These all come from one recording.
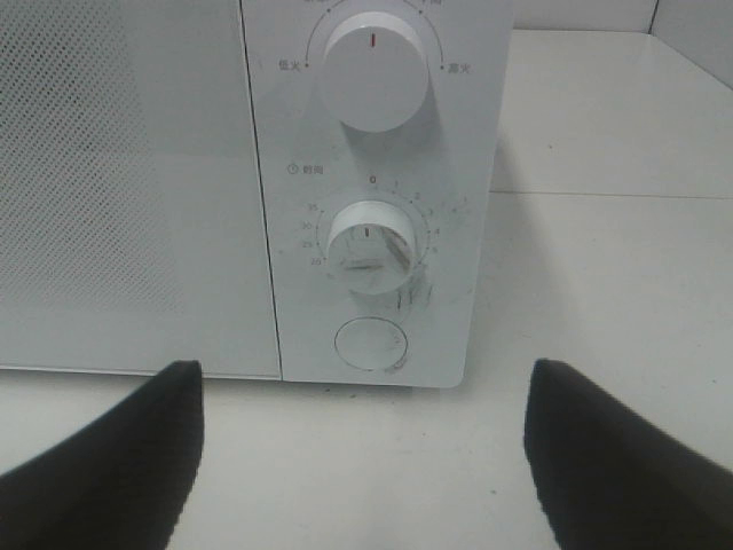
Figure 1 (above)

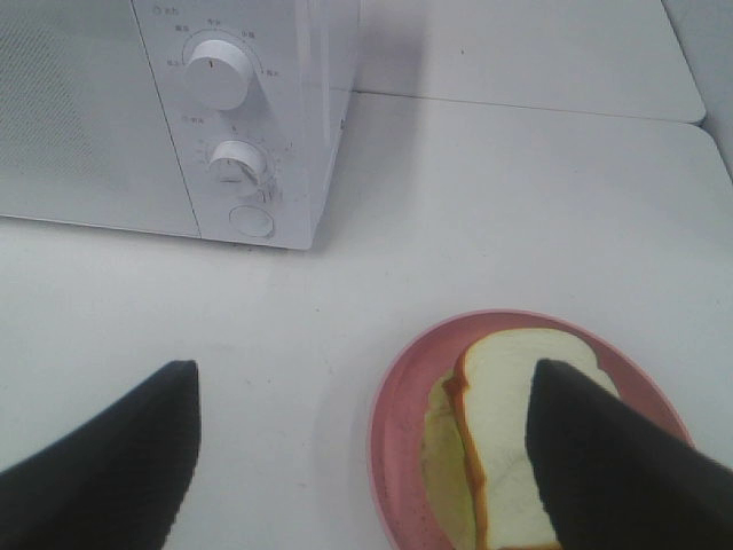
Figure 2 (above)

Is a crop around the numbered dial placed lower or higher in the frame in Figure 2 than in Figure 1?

Higher.

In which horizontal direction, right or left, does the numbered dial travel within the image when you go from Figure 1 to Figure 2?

Left.

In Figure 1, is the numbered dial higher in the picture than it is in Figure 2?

No.

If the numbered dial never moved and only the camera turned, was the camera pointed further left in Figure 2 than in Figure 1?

No.

